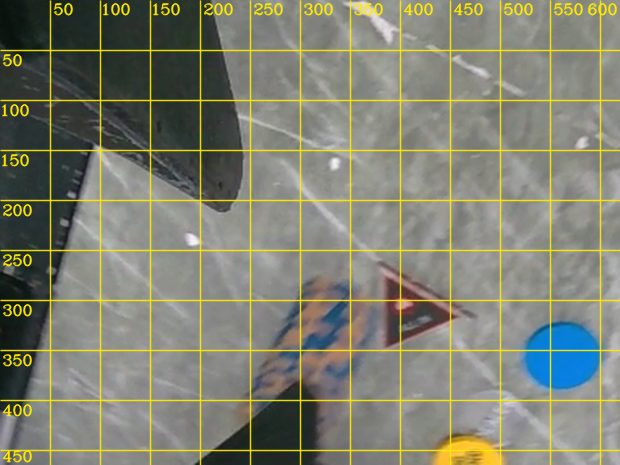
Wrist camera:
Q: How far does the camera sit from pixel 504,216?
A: 40.9 cm
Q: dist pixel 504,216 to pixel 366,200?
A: 8.3 cm
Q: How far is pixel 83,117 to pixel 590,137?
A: 33.9 cm
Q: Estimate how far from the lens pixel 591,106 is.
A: 37.3 cm
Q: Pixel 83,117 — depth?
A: 10.1 cm
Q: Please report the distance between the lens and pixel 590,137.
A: 38.0 cm
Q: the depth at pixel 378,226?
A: 42.9 cm
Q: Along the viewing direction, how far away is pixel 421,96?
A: 39.2 cm
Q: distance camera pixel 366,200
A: 42.4 cm
